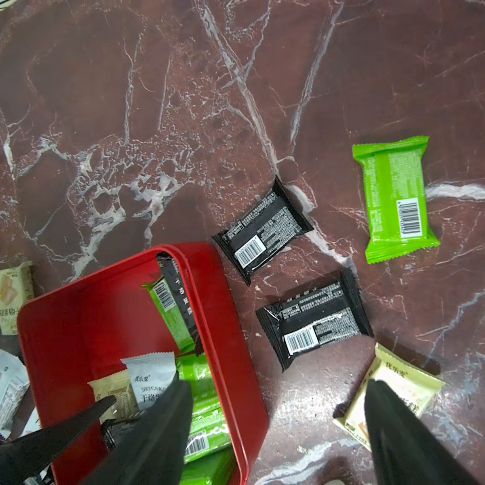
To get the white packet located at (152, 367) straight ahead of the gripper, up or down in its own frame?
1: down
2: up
1: down

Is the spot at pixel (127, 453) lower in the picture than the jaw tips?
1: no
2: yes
2: yes

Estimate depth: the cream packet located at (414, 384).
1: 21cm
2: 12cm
1: 21cm

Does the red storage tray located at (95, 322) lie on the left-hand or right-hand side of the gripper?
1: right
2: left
2: left

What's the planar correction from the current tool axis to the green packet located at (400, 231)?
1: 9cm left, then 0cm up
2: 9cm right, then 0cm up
2: 9cm right, then 0cm up

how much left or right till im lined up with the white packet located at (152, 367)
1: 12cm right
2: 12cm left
2: 12cm left

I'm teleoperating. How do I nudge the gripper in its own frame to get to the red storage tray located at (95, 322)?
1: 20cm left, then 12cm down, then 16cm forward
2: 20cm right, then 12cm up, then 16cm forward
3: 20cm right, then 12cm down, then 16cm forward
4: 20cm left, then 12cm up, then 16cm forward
1: 20cm left, then 12cm down, then 16cm forward

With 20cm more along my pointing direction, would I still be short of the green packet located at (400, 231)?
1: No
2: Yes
1: No

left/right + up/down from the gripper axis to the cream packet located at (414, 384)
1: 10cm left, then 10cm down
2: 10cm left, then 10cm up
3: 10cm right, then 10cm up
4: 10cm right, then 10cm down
4: 10cm right, then 10cm down

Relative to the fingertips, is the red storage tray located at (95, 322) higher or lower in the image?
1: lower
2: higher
2: higher

